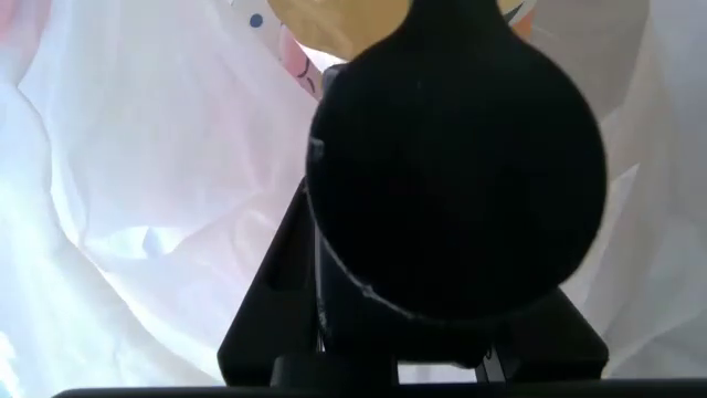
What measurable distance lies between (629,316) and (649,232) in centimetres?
3.7

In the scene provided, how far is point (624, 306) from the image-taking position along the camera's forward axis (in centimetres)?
15.1

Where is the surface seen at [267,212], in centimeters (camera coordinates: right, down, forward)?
(-3.5, 0.6, 15.2)

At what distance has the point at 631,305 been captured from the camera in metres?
0.151

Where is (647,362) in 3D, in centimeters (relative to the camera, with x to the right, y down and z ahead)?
(11.8, 6.6, 14.3)

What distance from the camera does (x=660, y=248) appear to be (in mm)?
152

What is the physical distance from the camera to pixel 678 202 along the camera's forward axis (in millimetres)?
153

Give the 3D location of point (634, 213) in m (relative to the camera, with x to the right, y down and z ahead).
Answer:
(0.125, 0.007, 0.158)

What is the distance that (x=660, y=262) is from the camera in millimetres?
151

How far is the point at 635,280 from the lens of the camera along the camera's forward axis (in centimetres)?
15.2

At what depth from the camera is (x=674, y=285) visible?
0.147 m

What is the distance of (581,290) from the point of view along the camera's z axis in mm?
160

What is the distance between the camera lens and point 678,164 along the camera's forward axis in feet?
0.512
